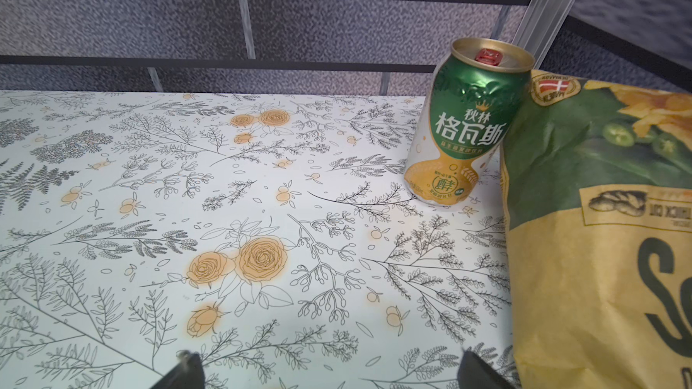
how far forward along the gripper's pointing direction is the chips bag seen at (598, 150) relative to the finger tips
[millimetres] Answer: 93 mm
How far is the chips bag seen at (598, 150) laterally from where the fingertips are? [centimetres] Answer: right by 15.9 cm
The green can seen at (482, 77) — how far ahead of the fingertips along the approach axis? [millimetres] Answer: 131 mm
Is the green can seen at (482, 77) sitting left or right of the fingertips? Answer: right
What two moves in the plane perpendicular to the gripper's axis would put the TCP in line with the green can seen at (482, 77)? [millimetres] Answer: right by 101 mm / up by 89 mm
